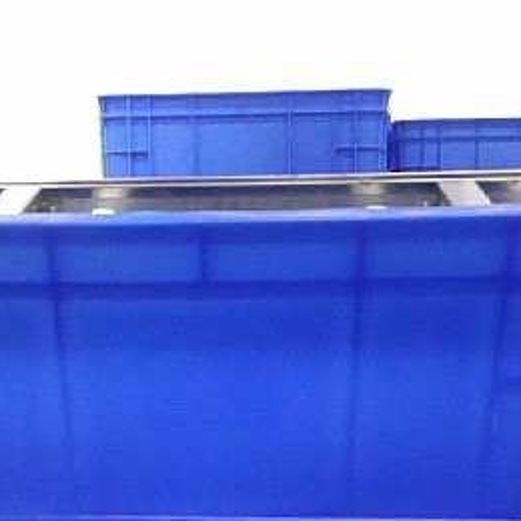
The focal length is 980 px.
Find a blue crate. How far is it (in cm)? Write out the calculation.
Pixel: (269, 133)
Opposite edges: (104, 136), (386, 130)
Size in pixels = sqrt((386 - 104)^2 + (136 - 130)^2) = 282 px
True size: about 42.1 cm
Distance = focal length * true size / size in pixels = 980 * 42.1 / 282 = 146.3 cm
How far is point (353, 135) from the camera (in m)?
1.465
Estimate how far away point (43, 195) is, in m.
1.121
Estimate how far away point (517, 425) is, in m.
0.470
